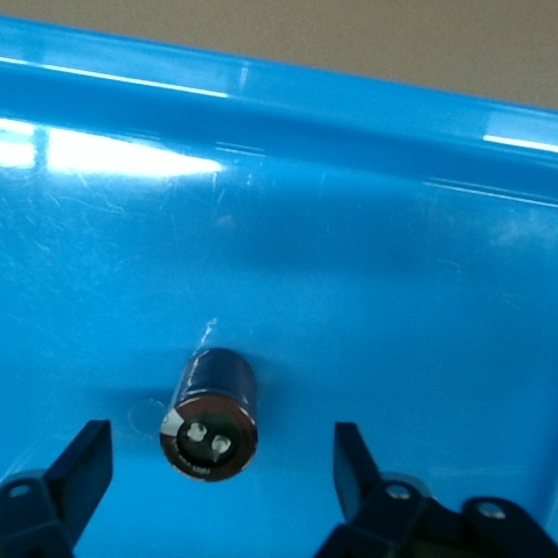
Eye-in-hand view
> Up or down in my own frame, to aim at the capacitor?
up
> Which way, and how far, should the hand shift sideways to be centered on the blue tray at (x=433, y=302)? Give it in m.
0.080 m right
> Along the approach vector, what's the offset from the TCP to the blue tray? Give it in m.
0.012 m
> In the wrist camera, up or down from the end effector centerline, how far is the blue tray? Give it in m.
0.054 m up
